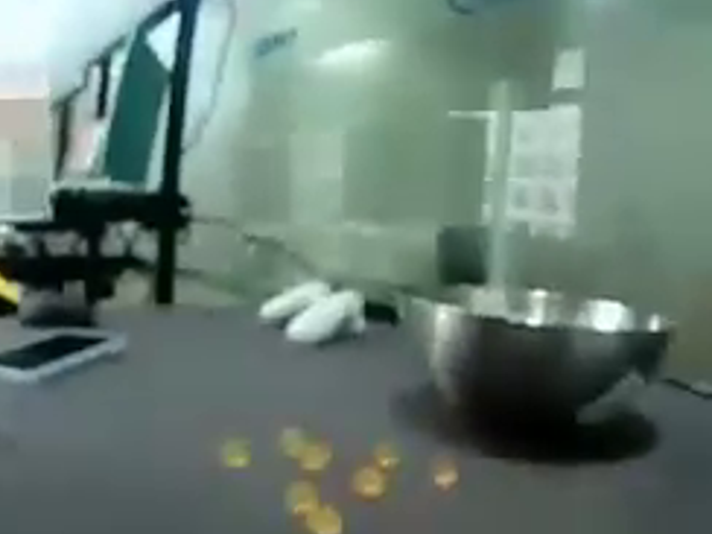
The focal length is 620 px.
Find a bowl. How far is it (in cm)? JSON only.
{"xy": [544, 351], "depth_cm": 34.5}
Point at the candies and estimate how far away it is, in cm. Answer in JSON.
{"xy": [316, 456], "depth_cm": 36.1}
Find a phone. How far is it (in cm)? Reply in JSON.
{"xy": [45, 357], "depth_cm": 49.0}
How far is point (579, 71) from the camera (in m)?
0.74
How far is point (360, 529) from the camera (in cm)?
27.9
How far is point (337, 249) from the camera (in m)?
1.17
